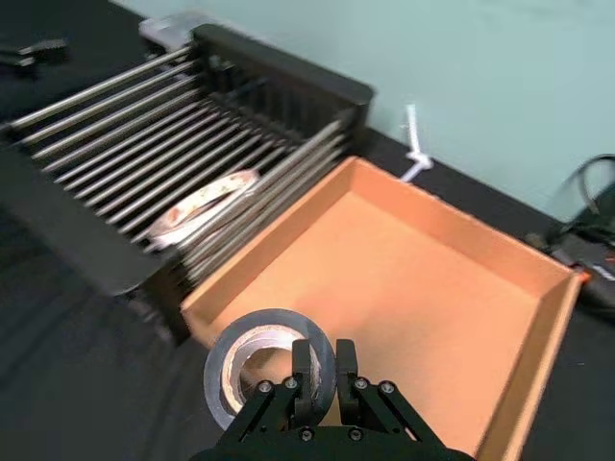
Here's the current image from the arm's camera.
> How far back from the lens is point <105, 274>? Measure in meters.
0.20 m.
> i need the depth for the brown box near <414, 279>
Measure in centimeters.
It's 31 cm away.
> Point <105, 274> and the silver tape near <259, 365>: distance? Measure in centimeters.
Just about 12 cm.
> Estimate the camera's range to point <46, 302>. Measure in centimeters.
28 cm from the camera.
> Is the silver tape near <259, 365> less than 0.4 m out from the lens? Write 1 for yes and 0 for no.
1
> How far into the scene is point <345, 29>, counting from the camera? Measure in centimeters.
About 40 cm.
